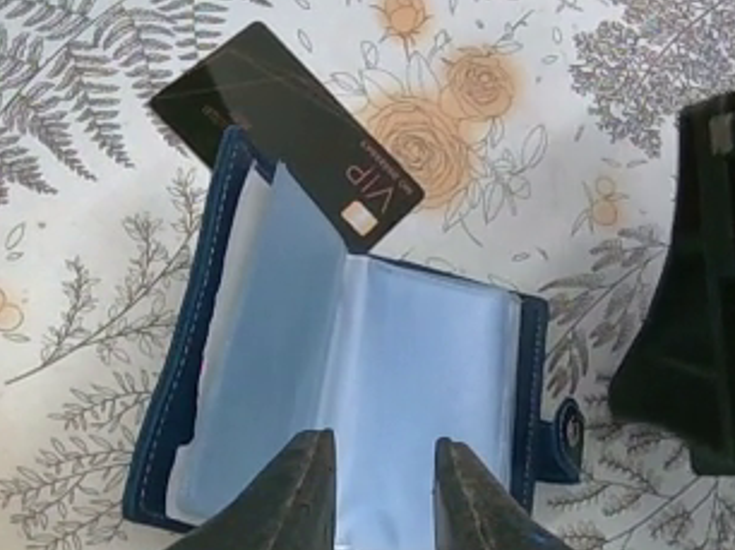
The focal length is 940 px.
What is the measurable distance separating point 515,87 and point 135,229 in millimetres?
156

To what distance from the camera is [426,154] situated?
343mm

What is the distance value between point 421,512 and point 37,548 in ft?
0.370

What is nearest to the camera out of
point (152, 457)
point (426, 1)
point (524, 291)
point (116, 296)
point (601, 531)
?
point (152, 457)

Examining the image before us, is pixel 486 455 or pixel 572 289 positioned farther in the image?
pixel 572 289

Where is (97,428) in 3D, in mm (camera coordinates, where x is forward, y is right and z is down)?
(277, -80, 45)

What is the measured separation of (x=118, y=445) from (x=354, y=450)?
0.231 ft

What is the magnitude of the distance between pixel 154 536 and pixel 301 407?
57mm

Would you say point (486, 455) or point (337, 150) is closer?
point (486, 455)

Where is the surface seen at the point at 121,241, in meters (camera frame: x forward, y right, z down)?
(0.297, -0.077, -0.010)

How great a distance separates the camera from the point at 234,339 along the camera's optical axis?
0.778 ft

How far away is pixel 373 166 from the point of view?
33.4 cm

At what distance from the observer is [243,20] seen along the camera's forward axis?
33.6cm

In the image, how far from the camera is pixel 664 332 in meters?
0.289

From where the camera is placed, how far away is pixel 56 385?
0.277 meters

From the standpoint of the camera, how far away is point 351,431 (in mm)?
291

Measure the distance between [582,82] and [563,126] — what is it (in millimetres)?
23

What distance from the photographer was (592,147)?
368 millimetres

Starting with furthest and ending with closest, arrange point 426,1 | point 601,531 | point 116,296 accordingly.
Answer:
point 426,1, point 601,531, point 116,296

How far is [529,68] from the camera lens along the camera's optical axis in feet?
1.216

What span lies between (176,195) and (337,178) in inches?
2.19

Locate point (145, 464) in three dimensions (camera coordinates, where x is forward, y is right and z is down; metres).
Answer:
(0.241, -0.057, 0.049)

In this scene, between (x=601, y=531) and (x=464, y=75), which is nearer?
(x=601, y=531)
